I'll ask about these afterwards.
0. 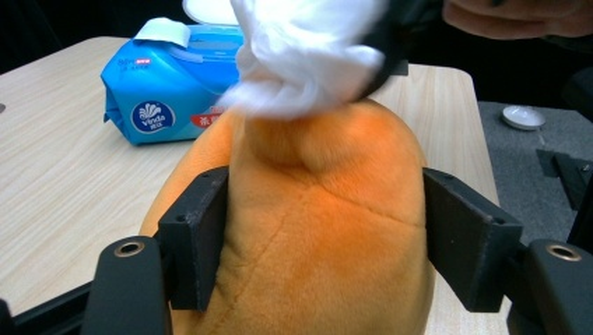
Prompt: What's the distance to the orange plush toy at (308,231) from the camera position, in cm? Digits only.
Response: 7.3

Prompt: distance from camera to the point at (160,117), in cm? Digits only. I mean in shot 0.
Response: 25.4

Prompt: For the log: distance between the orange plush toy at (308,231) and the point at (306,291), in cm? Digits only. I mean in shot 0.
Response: 1.3

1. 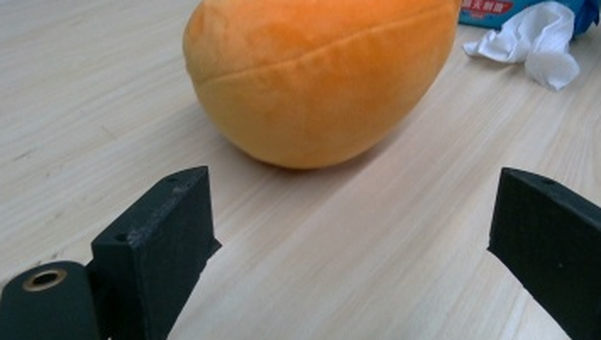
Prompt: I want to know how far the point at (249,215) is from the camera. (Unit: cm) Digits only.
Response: 20.0

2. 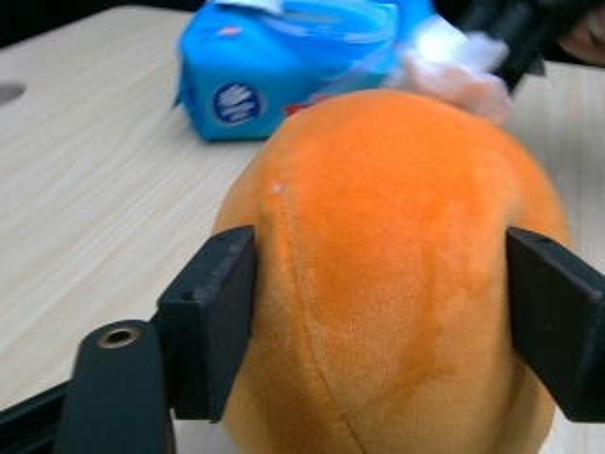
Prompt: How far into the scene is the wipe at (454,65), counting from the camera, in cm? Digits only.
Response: 13.3

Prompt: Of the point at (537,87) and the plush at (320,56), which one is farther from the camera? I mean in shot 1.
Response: point at (537,87)

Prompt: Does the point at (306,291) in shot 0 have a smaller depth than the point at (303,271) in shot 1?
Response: yep

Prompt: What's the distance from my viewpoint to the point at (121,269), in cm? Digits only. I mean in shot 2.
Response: 21.9

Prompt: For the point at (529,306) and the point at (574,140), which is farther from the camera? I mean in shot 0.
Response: point at (574,140)

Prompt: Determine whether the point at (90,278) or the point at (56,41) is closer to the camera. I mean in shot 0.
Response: point at (90,278)

